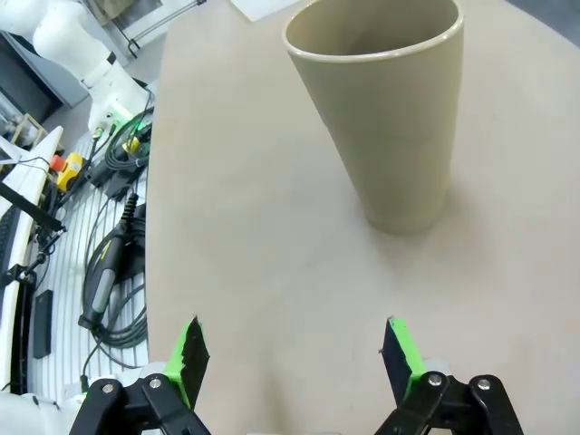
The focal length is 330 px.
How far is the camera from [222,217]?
1.004 ft

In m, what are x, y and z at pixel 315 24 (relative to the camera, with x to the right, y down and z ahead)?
(0.013, -0.110, 0.154)

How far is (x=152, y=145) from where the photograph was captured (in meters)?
0.420

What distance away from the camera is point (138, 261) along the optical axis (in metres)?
0.515

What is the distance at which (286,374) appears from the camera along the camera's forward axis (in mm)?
214

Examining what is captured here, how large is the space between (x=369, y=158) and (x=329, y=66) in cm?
6.1

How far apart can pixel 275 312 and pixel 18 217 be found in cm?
91.0

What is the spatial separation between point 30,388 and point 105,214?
440mm

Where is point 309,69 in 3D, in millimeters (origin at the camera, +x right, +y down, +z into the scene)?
(8, -67, 127)

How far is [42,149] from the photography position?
2.905ft

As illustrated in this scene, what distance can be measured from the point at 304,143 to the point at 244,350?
20.0cm

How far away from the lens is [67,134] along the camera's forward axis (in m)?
2.901

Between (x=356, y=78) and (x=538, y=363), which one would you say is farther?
(x=538, y=363)

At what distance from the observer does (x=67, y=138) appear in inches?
112.37

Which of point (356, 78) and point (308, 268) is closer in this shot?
point (356, 78)

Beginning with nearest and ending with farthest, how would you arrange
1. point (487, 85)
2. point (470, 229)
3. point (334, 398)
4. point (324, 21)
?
point (324, 21) → point (334, 398) → point (470, 229) → point (487, 85)

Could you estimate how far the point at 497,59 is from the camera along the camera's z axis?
0.289m

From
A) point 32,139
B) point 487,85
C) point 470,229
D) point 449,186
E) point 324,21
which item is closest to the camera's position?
point 324,21

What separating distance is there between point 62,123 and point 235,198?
13.716 feet

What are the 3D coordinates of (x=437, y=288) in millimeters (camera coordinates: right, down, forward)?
(100, 41, 207)

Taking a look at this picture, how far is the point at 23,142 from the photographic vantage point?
90.75 inches

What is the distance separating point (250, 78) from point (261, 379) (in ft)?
1.226

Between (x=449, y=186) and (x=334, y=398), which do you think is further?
(x=449, y=186)
